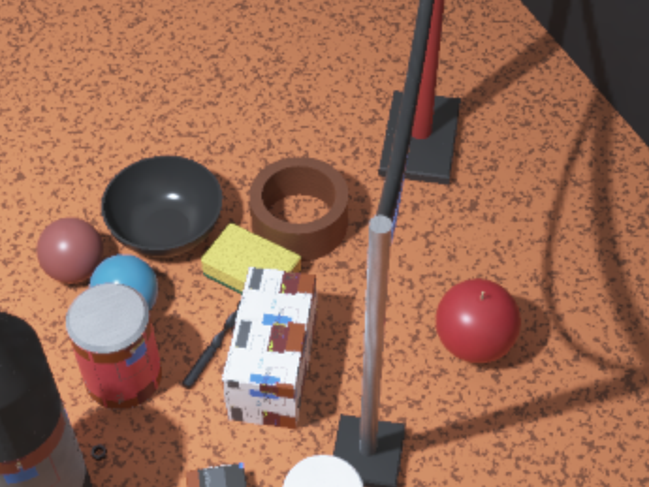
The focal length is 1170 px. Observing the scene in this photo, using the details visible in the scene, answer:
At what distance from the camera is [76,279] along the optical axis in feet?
3.790

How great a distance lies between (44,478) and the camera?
0.939 meters

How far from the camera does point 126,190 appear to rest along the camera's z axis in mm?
1226

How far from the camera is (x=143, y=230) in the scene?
1221 millimetres

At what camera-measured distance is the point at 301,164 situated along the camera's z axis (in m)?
1.217

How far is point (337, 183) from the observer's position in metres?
1.202

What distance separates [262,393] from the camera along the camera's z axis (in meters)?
1.042

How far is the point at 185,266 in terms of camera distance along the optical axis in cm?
119.9

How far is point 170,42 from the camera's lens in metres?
1.397

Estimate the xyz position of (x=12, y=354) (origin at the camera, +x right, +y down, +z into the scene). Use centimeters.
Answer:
(-22.4, 8.0, 83.5)

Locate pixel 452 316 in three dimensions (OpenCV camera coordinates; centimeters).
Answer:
(11.8, 6.8, 108.5)

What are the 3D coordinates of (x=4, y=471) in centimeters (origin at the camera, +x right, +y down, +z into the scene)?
(-24.9, 17.7, 90.8)
